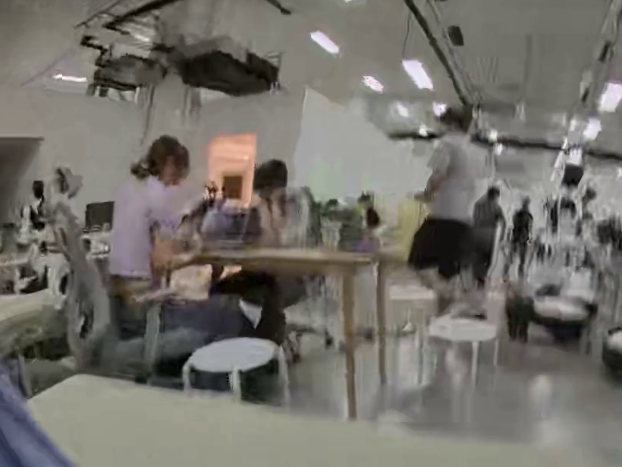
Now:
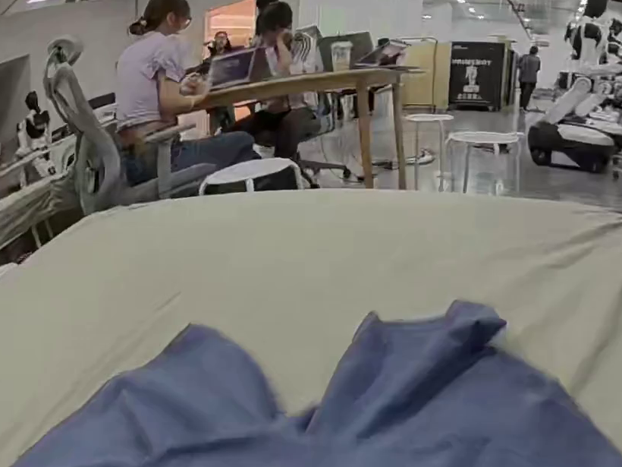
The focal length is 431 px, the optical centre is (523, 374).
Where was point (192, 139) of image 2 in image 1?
[181, 298]
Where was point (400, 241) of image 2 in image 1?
out of view
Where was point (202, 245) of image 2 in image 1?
out of view
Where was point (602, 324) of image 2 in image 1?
out of view
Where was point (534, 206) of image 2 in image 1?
[512, 458]
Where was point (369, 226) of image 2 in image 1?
out of view
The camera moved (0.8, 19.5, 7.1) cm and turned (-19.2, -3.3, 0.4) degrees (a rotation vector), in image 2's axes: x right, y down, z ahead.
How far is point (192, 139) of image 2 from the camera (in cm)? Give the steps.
Match in image 1: (181, 298)
Lens distortion: too large to triangulate
Depth ~ 121.8 cm
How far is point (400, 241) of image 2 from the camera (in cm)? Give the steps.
Match in image 1: out of view, so can't triangulate
Depth ~ 58.7 cm
